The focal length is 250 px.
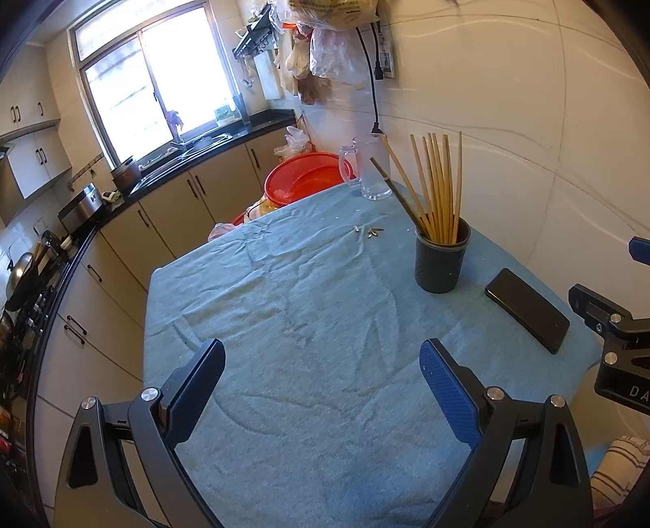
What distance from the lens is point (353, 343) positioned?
33.4 centimetres

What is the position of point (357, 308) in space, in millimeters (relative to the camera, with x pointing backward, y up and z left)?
(-374, -56, -52)

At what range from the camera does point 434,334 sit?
0.316 m

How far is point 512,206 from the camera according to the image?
0.429 meters

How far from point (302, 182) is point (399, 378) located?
922mm

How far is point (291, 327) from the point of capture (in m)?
0.372

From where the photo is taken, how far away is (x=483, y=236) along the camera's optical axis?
16.69 inches

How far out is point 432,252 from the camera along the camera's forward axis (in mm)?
311

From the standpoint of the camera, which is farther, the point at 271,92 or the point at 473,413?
the point at 271,92

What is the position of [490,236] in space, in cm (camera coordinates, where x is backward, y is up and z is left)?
(-53.5, 9.0, -42.9)

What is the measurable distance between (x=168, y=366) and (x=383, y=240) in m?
0.464

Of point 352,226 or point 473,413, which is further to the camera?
point 352,226

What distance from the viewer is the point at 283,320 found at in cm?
38.6

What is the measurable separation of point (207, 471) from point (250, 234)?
50.1 centimetres

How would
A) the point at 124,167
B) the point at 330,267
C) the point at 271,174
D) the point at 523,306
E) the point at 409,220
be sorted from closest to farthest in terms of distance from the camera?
the point at 523,306, the point at 330,267, the point at 409,220, the point at 271,174, the point at 124,167

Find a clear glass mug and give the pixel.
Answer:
(368, 169)

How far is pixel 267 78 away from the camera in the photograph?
1.238m

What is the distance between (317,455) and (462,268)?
1.184 ft
